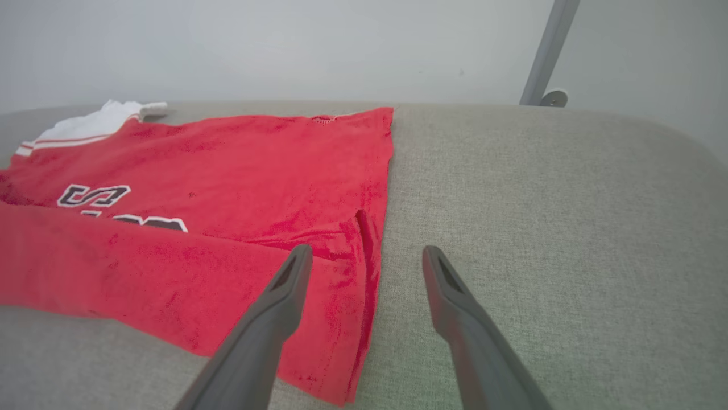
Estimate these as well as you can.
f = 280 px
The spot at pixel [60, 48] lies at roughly 507mm from the camera.
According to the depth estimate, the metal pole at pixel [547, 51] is 405mm from the camera.
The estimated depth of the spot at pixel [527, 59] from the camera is 415mm.
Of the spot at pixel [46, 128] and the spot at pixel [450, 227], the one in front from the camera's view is the spot at pixel [450, 227].
